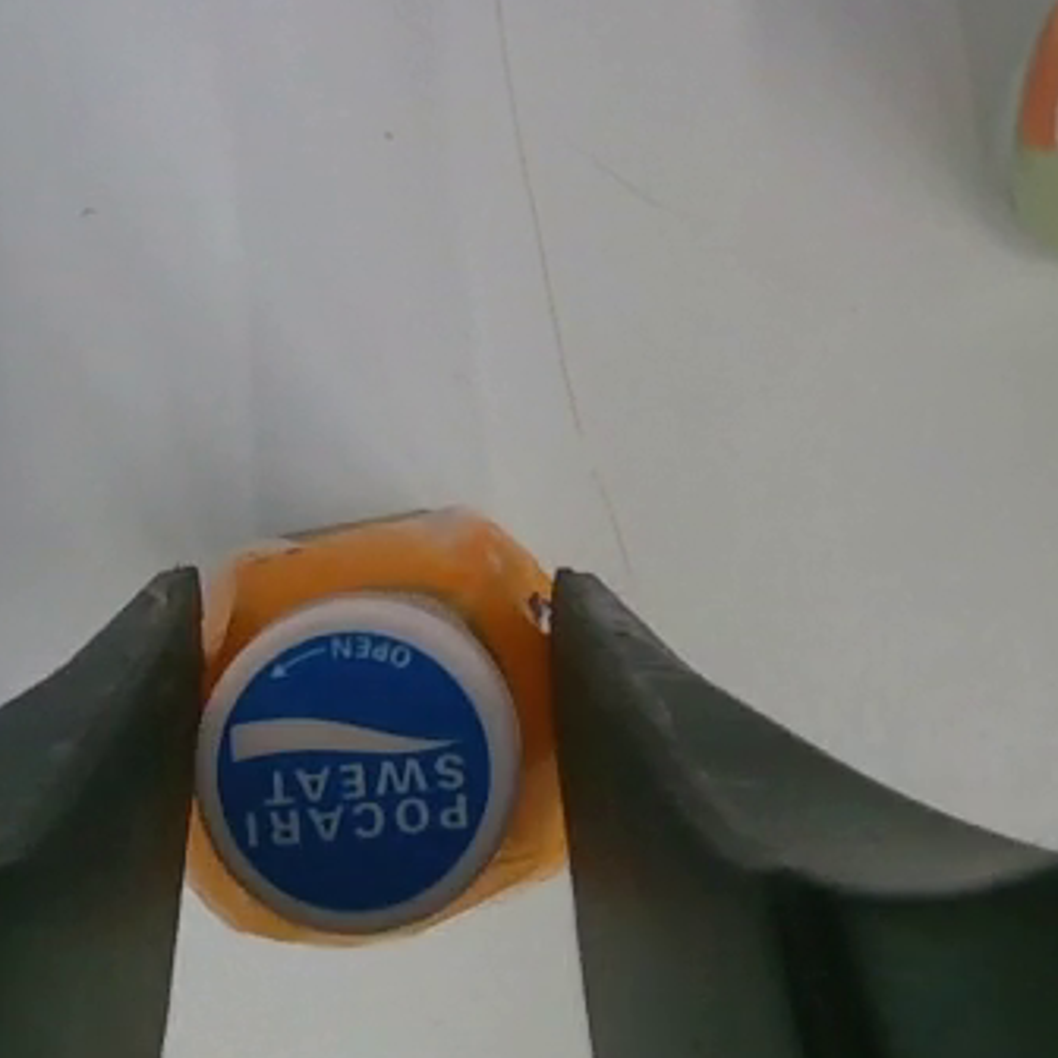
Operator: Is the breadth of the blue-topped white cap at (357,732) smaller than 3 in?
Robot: yep
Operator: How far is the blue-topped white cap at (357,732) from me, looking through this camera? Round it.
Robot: 5 in
